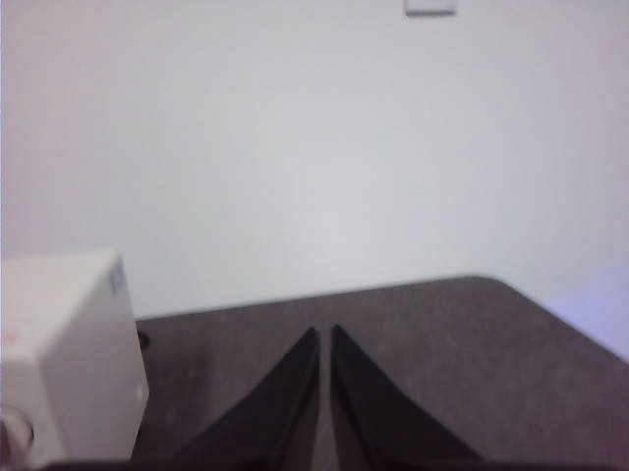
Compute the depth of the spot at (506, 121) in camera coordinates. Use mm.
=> 752 mm
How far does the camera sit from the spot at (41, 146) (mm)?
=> 646 mm
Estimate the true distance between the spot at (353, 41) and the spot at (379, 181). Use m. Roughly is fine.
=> 0.22 m
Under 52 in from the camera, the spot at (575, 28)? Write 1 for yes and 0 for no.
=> 1
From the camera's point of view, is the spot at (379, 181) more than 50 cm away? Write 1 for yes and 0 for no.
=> 1
